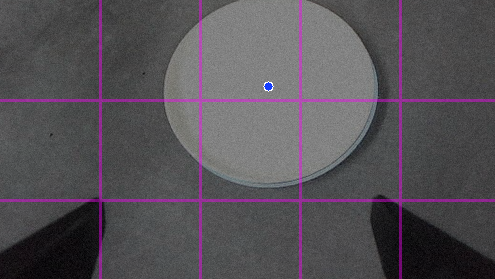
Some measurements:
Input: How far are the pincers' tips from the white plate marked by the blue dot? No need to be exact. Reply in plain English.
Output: From the fingertips, the distance to the white plate marked by the blue dot comes to 13 in.
